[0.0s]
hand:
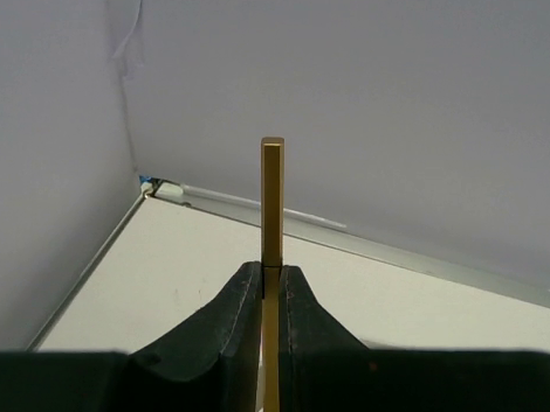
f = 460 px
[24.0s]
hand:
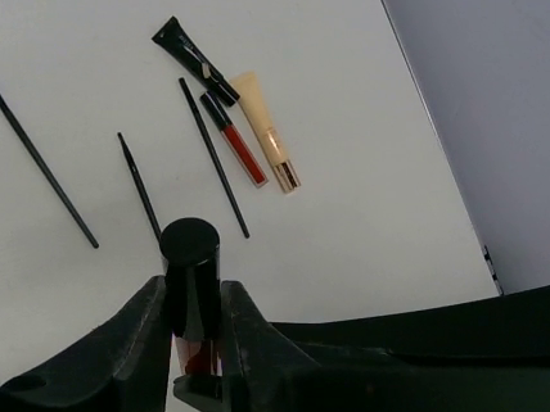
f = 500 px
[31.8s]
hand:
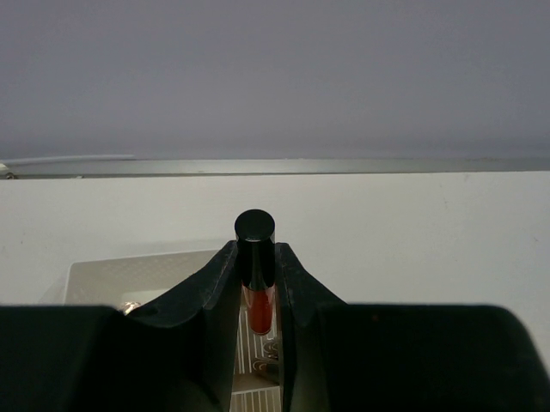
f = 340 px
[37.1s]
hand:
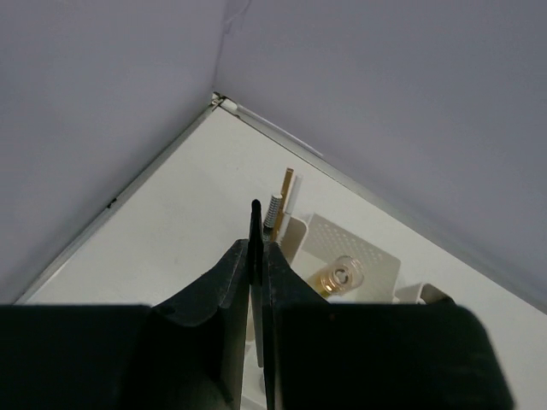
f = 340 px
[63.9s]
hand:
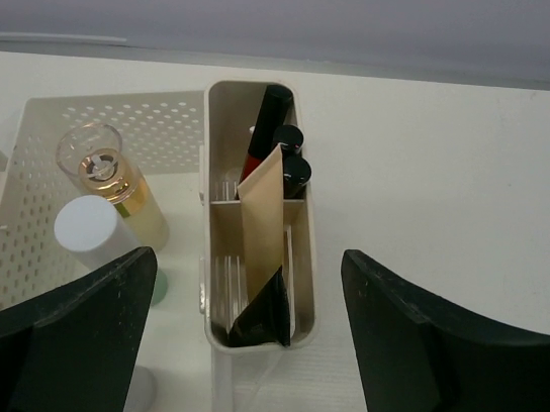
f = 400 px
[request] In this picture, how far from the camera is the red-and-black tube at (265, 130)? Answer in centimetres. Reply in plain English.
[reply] The range from the camera to the red-and-black tube at (265, 130) is 19.2 cm.
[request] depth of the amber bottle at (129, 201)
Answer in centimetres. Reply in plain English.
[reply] Looking through the camera, the amber bottle at (129, 201) is about 22.6 cm away.
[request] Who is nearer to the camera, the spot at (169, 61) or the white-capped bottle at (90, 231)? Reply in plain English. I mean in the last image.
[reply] For the spot at (169, 61) versus the white-capped bottle at (90, 231), closer to the camera is the white-capped bottle at (90, 231).
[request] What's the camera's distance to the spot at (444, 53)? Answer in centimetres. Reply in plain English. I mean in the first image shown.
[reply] From the lens, the spot at (444, 53) is about 29.5 cm away.
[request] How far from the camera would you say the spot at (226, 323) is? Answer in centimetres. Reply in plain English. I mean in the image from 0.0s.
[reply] The spot at (226, 323) sits 9.4 cm from the camera.
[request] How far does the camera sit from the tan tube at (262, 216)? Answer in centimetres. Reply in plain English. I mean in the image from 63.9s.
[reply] The camera sees the tan tube at (262, 216) at a depth of 16.6 cm.
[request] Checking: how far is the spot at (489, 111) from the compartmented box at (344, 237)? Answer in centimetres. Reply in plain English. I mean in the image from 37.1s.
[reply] The straight-line distance between the spot at (489, 111) and the compartmented box at (344, 237) is 21.4 cm.
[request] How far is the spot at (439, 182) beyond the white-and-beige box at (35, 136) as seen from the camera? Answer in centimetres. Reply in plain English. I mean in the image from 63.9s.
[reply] Taking the white-and-beige box at (35, 136) as the reference, the spot at (439, 182) is farther away by 9.8 cm.
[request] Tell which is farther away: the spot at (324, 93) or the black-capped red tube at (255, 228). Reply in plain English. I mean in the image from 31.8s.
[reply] Between the spot at (324, 93) and the black-capped red tube at (255, 228), the more distant from the lens is the spot at (324, 93).
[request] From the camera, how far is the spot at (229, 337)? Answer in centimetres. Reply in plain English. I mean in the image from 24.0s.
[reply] Seen from the camera, the spot at (229, 337) lies at a depth of 10.1 cm.
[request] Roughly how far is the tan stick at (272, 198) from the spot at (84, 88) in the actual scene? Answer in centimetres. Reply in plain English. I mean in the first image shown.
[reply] The straight-line distance between the tan stick at (272, 198) and the spot at (84, 88) is 27.9 cm.
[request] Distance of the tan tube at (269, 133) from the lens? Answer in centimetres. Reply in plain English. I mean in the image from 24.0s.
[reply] The image puts the tan tube at (269, 133) at a depth of 50.0 cm.
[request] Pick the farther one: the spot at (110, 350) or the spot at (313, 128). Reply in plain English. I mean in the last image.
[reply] Of the spot at (110, 350) and the spot at (313, 128), the camera is farther from the spot at (313, 128).
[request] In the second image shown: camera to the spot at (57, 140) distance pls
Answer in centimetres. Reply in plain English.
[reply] In camera coordinates, the spot at (57, 140) has a depth of 38.6 cm.
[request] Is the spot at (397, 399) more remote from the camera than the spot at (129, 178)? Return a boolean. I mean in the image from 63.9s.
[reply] false
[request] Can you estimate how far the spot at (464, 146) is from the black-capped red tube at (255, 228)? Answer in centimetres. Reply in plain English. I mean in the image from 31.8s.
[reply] The spot at (464, 146) lies at a distance from the black-capped red tube at (255, 228) of about 39.3 cm.
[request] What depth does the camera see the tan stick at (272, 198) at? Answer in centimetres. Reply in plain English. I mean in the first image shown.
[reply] The range from the camera to the tan stick at (272, 198) is 13.3 cm.
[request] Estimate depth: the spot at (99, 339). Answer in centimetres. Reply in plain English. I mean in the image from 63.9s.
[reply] Seen from the camera, the spot at (99, 339) lies at a depth of 9.7 cm.
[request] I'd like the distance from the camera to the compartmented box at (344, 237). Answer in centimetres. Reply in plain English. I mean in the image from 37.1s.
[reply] From where the picture was taken, the compartmented box at (344, 237) is about 39.3 cm away.
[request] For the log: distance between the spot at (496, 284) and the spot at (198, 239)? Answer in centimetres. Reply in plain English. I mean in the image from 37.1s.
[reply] The 3D distance between the spot at (496, 284) and the spot at (198, 239) comes to 47.1 cm.
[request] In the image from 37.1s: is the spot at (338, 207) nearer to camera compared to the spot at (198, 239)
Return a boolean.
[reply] false
